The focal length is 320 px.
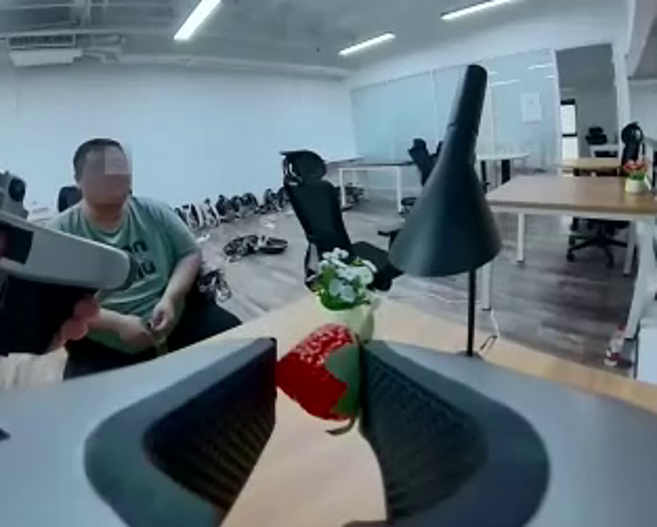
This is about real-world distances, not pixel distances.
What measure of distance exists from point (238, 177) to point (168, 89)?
198.2cm

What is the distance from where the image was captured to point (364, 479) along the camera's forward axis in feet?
1.33

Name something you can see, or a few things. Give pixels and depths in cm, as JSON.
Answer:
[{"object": "strawberry", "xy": [318, 374], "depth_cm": 10.7}]

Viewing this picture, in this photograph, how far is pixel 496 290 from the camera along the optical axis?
7.447 ft

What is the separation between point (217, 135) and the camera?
505.8 centimetres

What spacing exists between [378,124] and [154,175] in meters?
4.27

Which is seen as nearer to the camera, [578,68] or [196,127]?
[578,68]

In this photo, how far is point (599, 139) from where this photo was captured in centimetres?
361.7

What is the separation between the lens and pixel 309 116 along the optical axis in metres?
5.88

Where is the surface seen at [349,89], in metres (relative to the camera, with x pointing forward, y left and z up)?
(5.841, -0.455, 3.583)

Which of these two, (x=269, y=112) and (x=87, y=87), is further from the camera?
(x=269, y=112)

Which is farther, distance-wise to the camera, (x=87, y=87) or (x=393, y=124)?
(x=393, y=124)

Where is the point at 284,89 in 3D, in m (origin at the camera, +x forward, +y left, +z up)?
(5.666, 0.905, 3.492)

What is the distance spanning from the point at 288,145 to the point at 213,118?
161.4cm

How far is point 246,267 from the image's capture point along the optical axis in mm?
3322

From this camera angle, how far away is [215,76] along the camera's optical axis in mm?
4790

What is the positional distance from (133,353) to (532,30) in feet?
19.49

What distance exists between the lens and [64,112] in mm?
3420
